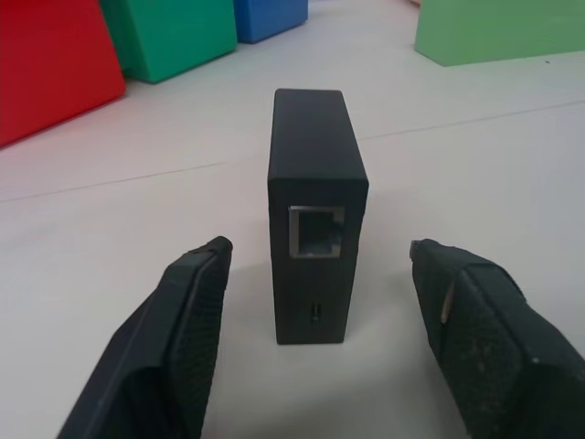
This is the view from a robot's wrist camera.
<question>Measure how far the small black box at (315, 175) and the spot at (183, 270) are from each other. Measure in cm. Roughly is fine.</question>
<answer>3 cm.</answer>
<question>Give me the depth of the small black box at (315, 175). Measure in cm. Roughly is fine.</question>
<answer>8 cm.</answer>
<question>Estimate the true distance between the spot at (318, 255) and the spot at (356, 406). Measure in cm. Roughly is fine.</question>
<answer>4 cm.</answer>
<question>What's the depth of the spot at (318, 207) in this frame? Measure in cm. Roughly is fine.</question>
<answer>8 cm.</answer>
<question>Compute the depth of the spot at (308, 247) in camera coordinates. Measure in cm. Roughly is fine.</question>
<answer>8 cm.</answer>
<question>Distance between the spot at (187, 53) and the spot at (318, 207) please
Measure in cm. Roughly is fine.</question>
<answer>29 cm.</answer>
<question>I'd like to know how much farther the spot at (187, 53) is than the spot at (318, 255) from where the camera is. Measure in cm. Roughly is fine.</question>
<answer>23 cm.</answer>
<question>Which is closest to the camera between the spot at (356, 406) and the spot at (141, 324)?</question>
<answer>The spot at (141, 324).</answer>
